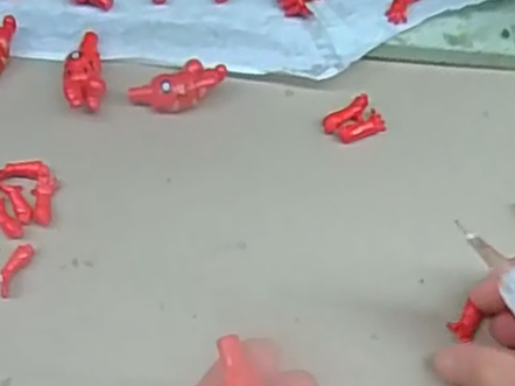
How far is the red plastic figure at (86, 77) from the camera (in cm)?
34.4
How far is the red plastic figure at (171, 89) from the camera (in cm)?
33.9
